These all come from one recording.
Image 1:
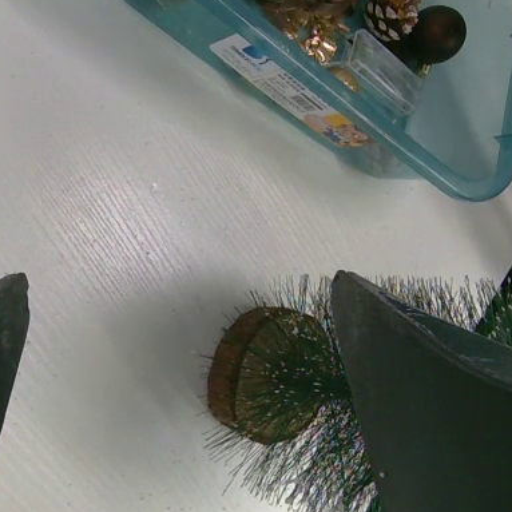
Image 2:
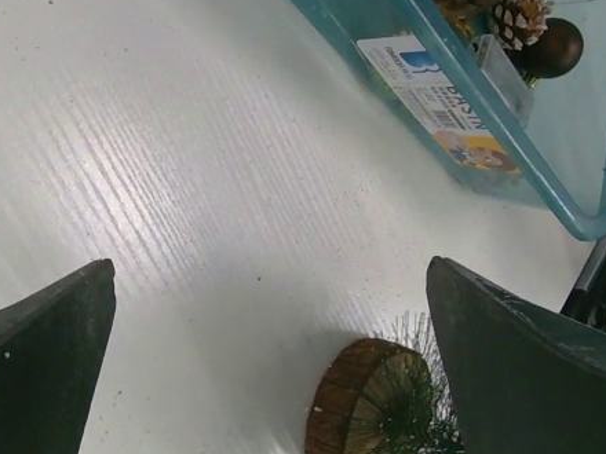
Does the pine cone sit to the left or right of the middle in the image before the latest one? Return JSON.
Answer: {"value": "right"}
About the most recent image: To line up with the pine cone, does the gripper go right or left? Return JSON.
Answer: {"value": "right"}
